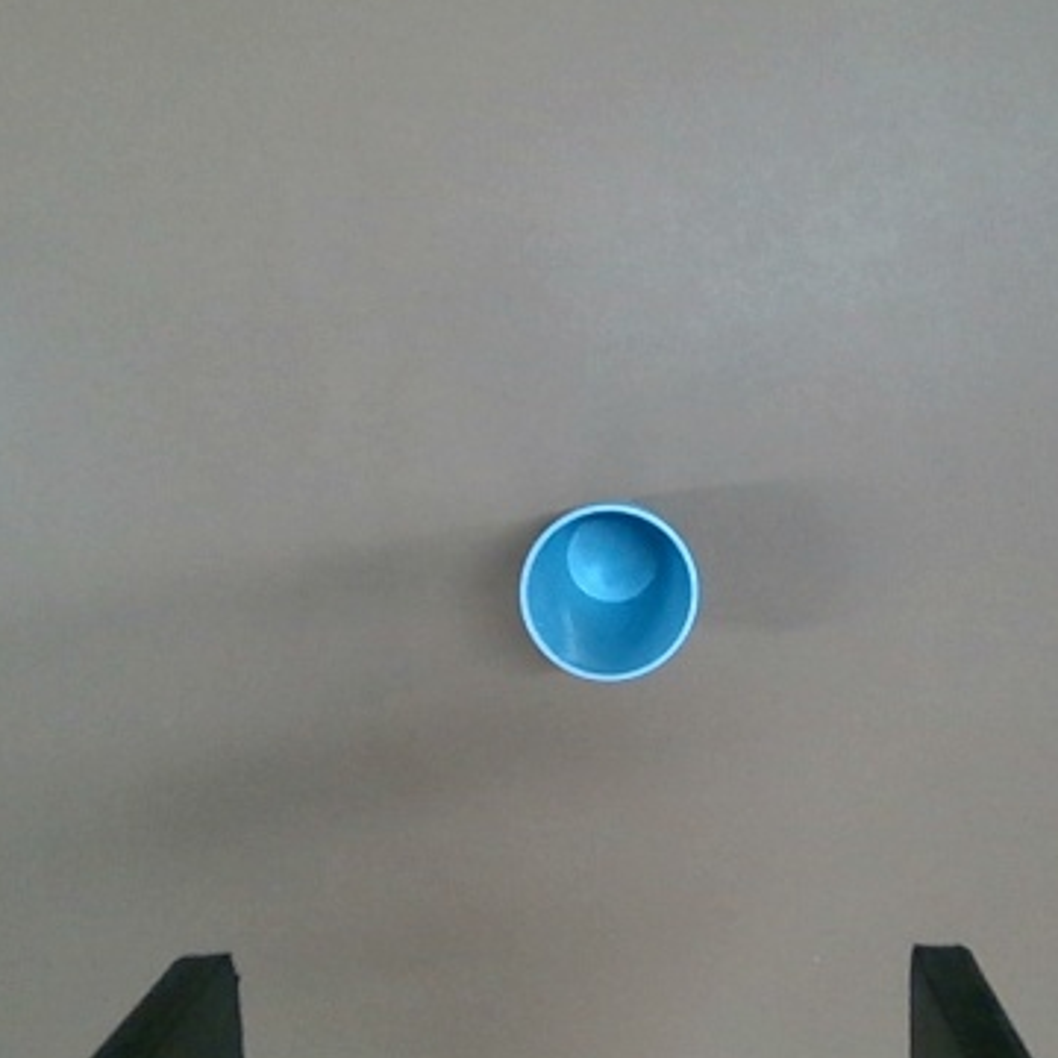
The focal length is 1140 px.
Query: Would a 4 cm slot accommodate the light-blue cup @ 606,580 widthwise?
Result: No
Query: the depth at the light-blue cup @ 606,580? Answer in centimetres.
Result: About 60 cm.
